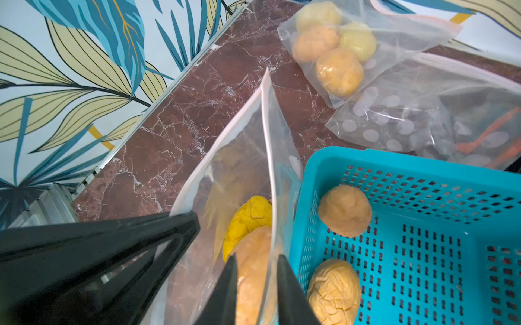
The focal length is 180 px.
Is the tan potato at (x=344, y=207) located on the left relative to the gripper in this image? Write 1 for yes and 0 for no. 0
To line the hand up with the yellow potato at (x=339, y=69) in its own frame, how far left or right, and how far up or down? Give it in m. right: 0.142 meters / up: 0.078 meters
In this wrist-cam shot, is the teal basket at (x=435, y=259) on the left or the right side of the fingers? right
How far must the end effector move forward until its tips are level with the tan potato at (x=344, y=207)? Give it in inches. around 4.4 inches
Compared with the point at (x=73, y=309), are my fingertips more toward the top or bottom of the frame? top
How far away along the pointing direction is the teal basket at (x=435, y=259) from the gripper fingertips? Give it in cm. around 10.7 centimeters
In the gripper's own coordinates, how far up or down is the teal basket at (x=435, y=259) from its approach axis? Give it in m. down: 0.138 meters
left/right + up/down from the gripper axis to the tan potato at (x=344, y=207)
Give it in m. right: 0.105 meters / down: 0.057 meters
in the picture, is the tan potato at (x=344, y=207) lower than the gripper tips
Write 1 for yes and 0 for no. 0
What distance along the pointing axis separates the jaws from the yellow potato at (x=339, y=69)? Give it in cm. around 28.8 centimeters
